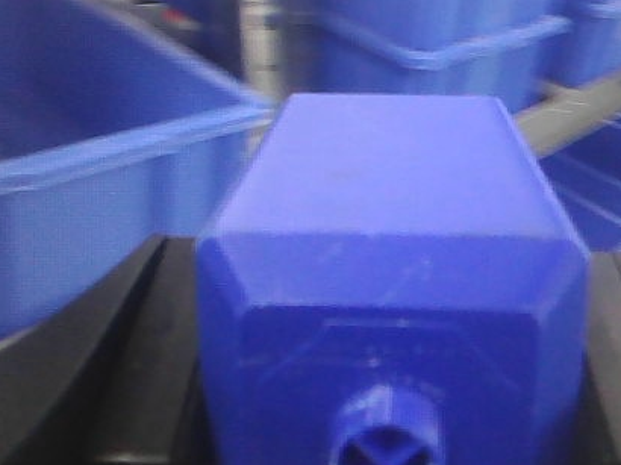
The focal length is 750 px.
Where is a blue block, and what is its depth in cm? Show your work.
Pixel: (393, 258)
Opposite edges: (199, 313), (583, 313)
Size in the image = 583 − 199 = 384 px
Physical size ≈ 4.3 cm
Distance from the camera = focal length × physical size ÷ size in the image = 750 × 4.3 ÷ 384 = 8.4 cm
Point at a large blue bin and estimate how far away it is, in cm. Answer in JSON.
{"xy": [53, 126], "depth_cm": 91.1}
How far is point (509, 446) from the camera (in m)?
0.083
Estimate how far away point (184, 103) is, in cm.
76.0
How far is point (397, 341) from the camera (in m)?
0.079
